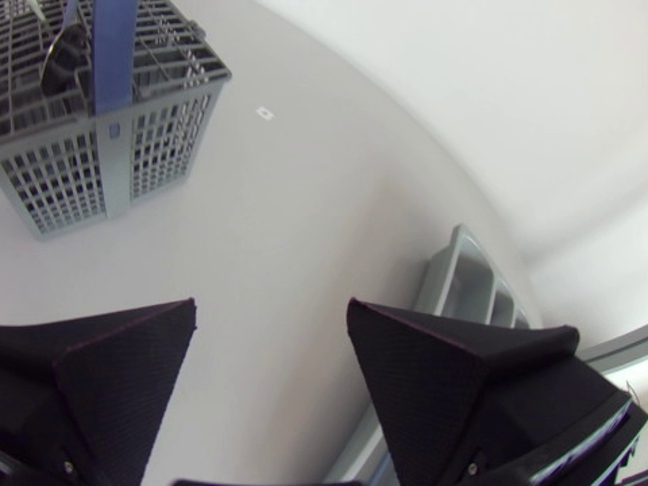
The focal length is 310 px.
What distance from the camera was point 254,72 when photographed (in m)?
0.346

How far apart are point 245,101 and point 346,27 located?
11.57 inches

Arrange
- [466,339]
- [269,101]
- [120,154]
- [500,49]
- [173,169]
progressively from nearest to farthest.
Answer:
[466,339] → [120,154] → [173,169] → [269,101] → [500,49]

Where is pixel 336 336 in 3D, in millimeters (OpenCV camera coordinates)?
(13, 83, 263)

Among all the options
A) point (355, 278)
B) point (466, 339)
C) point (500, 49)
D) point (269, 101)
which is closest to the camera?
point (466, 339)

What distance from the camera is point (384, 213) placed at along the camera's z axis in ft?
1.179

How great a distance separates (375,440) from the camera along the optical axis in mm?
195

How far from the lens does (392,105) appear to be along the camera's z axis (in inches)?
19.73

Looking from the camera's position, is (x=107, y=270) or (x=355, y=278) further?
(x=355, y=278)

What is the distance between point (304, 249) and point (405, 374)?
0.212 m

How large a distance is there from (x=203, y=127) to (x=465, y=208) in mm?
445

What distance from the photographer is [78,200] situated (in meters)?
0.149

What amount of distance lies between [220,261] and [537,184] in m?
0.601

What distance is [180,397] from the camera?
0.177 meters

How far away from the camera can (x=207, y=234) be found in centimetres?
23.5

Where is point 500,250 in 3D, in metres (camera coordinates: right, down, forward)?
(0.338, 0.018, 0.518)

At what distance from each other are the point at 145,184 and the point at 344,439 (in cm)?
26.5

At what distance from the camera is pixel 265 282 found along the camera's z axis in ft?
0.810

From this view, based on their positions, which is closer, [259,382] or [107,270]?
[107,270]

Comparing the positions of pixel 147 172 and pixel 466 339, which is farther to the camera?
pixel 147 172

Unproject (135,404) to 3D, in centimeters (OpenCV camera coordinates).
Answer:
(-4.7, 4.4, 6.1)

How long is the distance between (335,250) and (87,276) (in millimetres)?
220

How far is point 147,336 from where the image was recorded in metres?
0.068
